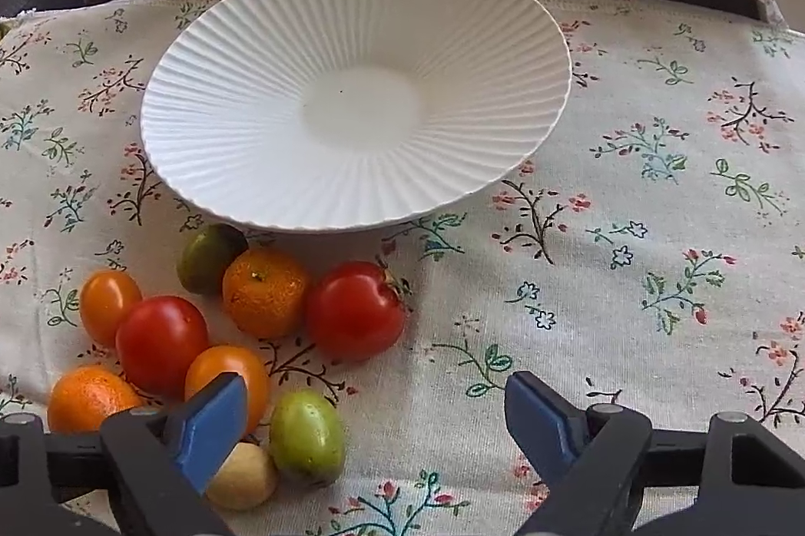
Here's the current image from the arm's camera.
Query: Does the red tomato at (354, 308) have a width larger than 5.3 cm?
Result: no
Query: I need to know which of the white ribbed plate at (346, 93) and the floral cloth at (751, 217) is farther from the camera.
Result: the white ribbed plate
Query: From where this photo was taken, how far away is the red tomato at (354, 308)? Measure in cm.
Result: approx. 20.9 cm
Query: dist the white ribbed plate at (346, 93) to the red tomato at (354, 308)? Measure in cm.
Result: approx. 14.6 cm
